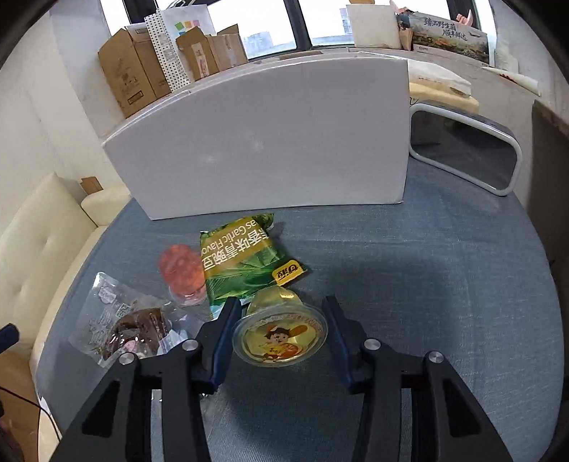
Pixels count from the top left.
point (246, 356) camera distance = 4 inches
point (272, 73) camera depth = 4 inches
camera depth of point (249, 173) = 7 inches
point (151, 126) camera distance = 6 inches
lens-to-point (252, 357) distance = 4 inches
point (447, 134) depth from viewpoint = 6 inches
